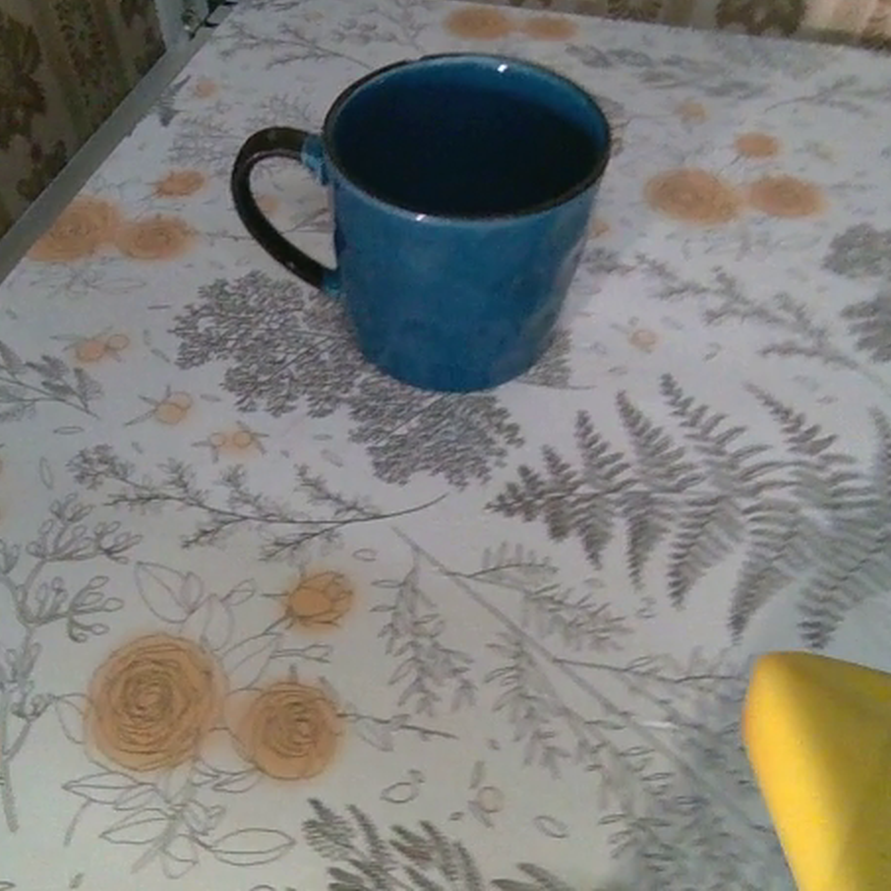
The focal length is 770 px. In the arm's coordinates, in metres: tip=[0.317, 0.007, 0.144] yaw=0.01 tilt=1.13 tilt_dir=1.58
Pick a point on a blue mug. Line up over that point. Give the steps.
Blue mug: pixel (469, 223)
Spot straight below the gripper: (366, 872)
Offset right in the picture ≈ 0.032 m
Offset up in the picture ≈ 0.144 m
Picture right, in the arm's axes = (cos(yaw), sin(yaw)) = (cos(0.01), sin(0.01)) = (1.000, 0.010)
Picture up, in the arm's axes = (-sin(yaw), cos(yaw)) = (-0.010, 1.000)
Move = offset right * picture right + offset up * picture up = 0.032 * (1.000, 0.010) + 0.144 * (-0.010, 1.000) = (0.031, 0.144) m
Target = tip + move = (0.317, 0.007) + (0.031, 0.144) = (0.348, 0.151) m
Distance to move = sqrt(0.031^2 + 0.144^2) = 0.147 m
Already lined up (within 0.02 m)? 0.147 >= 0.02, so no
